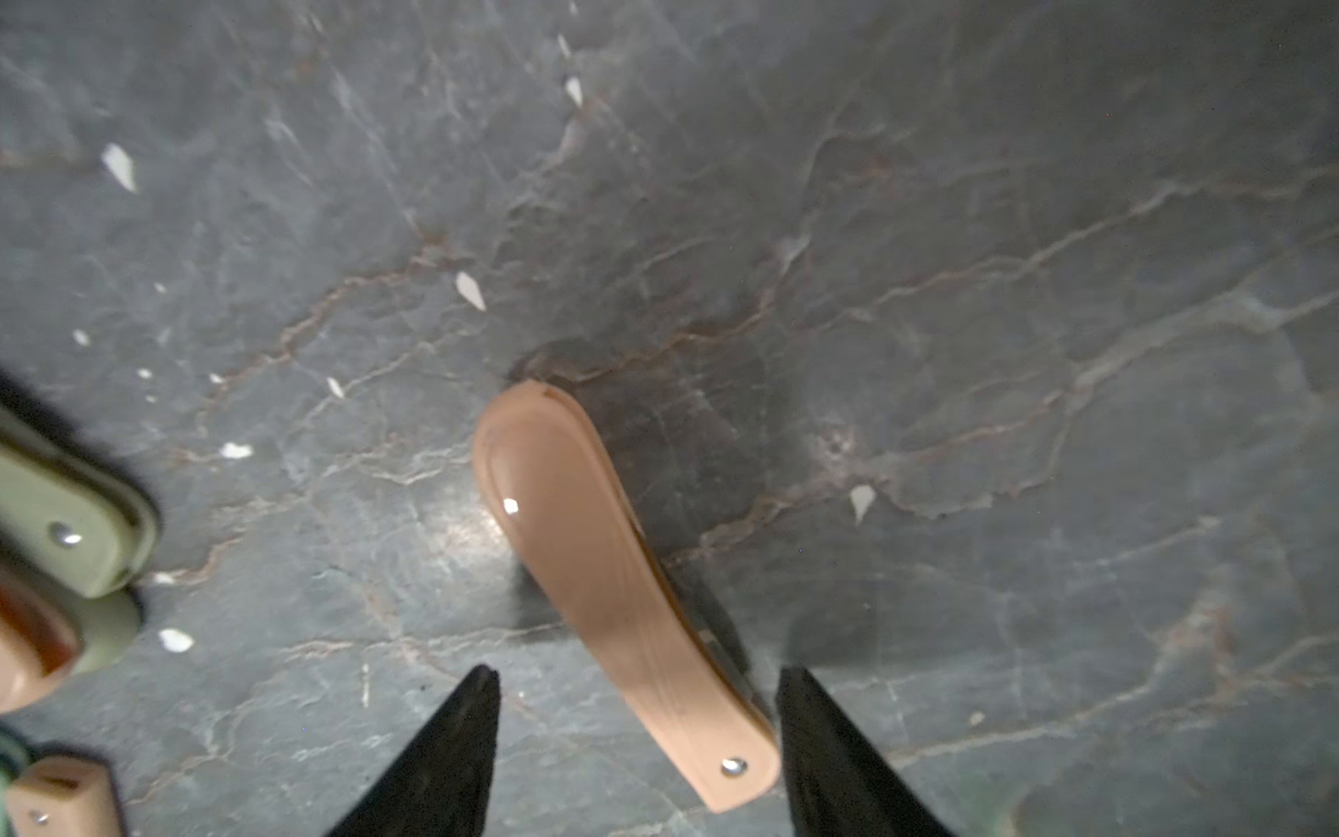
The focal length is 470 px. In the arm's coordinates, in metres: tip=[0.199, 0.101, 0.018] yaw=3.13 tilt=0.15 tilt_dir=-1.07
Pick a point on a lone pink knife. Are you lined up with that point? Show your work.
Lone pink knife: at (602, 573)
Where the gripper would land: (648, 687)
Gap right in the picture ~ -0.008 m
Gap up in the picture ~ 0.025 m
Picture right, in the arm's axes = (cos(yaw), sin(yaw)) = (cos(3.13), sin(3.13)) = (-1.000, 0.012)
Picture up, in the arm's axes = (-sin(yaw), cos(yaw)) = (-0.012, -1.000)
Move = gap right * picture right + gap up * picture up = -0.008 * (-1.000, 0.012) + 0.025 * (-0.012, -1.000) = (0.008, -0.025) m
New position = tip + move = (0.199, 0.101) + (0.008, -0.025) = (0.207, 0.076) m
Length of the move = sqrt(0.008**2 + (-0.025)**2) = 0.026 m
Lined up (within 0.02 m)? 0.026 >= 0.02, so no
